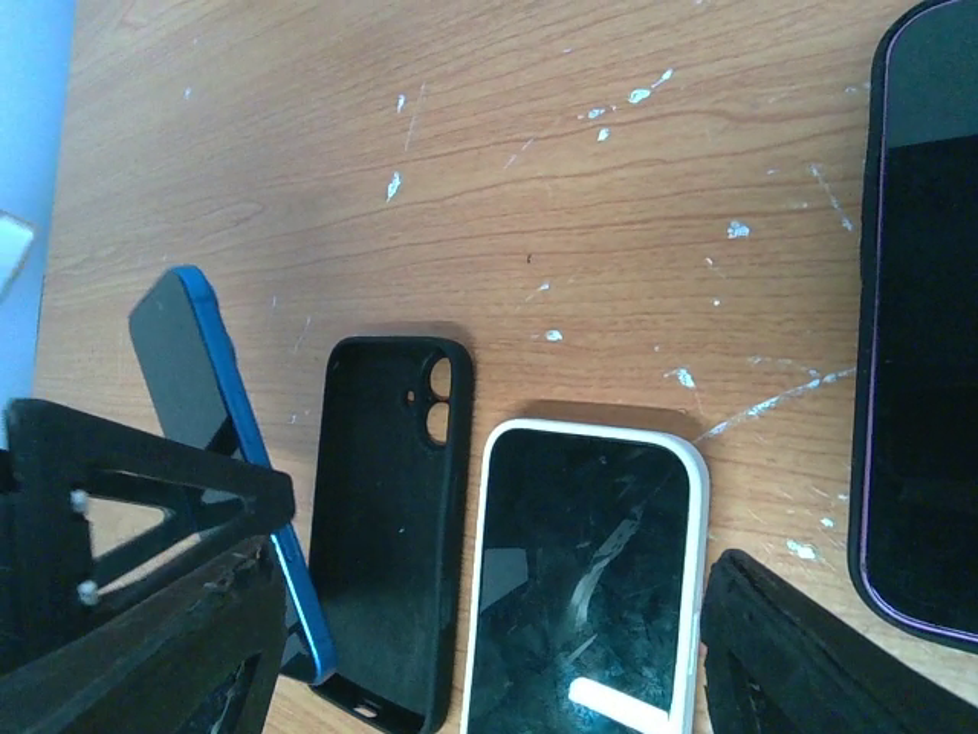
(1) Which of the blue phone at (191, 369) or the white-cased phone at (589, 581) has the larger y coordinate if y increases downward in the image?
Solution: the white-cased phone
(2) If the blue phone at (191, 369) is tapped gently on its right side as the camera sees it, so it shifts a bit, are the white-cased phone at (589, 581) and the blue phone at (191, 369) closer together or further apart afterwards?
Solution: further apart
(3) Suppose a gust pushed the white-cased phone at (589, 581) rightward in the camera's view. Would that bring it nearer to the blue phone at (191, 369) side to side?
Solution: no
